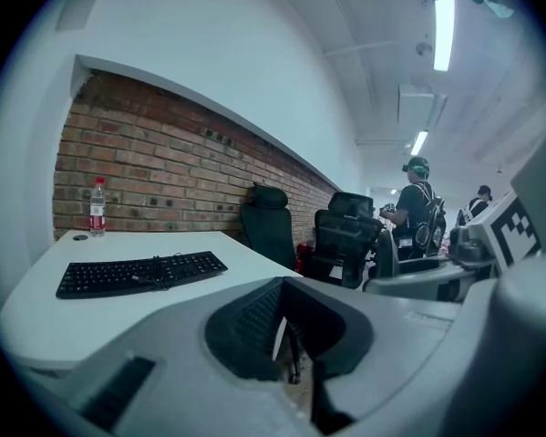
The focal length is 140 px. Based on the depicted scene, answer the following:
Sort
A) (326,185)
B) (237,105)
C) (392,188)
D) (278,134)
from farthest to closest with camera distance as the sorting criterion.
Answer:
(392,188)
(326,185)
(278,134)
(237,105)

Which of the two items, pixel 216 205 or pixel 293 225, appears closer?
pixel 216 205

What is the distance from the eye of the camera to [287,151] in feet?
3.51

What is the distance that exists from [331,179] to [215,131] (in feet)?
5.17

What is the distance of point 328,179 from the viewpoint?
1748mm

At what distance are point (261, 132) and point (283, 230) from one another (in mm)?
715

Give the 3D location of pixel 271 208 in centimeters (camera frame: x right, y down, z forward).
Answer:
(-1.3, -7.3, 99.8)

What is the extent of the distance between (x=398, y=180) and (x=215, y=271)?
4.65 metres

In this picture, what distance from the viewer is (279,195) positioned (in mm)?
1032

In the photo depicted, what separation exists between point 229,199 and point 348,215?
2.731ft

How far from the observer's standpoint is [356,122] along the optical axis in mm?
2434

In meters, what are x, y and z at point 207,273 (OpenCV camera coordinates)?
(-0.181, 0.151, 0.350)

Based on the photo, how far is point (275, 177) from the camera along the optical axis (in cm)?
115.3

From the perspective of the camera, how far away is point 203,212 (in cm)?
75.8

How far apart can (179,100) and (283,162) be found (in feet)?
2.97

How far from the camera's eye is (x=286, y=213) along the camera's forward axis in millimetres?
1137

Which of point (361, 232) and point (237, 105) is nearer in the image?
point (237, 105)

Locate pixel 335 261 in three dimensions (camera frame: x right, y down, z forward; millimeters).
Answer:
(494, 343, 1004)

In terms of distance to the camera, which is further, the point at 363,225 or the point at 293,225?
the point at 293,225

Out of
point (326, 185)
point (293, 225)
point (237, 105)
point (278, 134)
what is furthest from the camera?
point (326, 185)

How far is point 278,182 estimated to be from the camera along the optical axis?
47.07 inches

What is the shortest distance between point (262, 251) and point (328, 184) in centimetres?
177.5

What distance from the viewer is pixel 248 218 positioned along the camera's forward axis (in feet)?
2.68
